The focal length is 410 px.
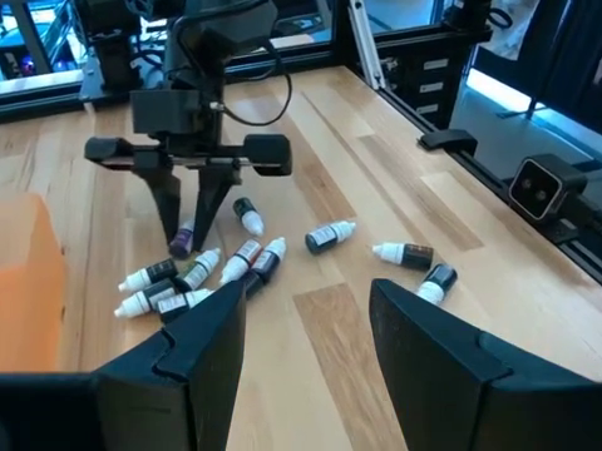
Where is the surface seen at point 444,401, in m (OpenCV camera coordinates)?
(0.024, 0.030, 0.070)

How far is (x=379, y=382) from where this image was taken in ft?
0.89

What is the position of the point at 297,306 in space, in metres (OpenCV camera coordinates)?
(-0.003, 0.063, 0.318)

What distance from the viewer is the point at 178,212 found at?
370mm

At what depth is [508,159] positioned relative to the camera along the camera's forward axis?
2184 millimetres

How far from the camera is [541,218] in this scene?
0.37m

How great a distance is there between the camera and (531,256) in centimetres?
35.5

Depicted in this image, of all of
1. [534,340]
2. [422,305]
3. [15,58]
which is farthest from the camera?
[15,58]

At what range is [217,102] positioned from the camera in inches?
14.09

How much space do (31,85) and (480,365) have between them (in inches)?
31.00

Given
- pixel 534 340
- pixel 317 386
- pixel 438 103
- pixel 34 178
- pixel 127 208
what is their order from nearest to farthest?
pixel 317 386, pixel 534 340, pixel 127 208, pixel 34 178, pixel 438 103

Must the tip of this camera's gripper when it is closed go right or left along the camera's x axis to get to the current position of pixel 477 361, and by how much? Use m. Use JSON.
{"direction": "right", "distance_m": 0.025}

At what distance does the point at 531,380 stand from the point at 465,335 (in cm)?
1.6

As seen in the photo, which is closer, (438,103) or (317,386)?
(317,386)

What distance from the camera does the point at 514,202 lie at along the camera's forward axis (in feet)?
1.31

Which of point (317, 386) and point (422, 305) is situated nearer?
point (422, 305)

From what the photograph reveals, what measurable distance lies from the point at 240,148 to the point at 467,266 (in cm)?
21.7

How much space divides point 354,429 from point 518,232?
240 mm

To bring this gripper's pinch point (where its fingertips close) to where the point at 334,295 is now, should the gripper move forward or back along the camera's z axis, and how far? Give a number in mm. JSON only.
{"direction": "forward", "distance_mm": 217}

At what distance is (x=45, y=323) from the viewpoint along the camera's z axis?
28.0 cm

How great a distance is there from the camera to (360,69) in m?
0.67

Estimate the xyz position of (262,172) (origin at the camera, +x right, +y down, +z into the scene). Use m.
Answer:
(-0.036, -0.050, 0.380)

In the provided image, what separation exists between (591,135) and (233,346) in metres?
2.71

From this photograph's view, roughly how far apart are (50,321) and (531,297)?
367 millimetres

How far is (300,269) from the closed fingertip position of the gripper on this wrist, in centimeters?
23.8

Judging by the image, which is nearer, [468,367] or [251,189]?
[468,367]

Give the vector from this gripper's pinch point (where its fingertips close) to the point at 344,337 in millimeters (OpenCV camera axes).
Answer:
(28, 61, 186)
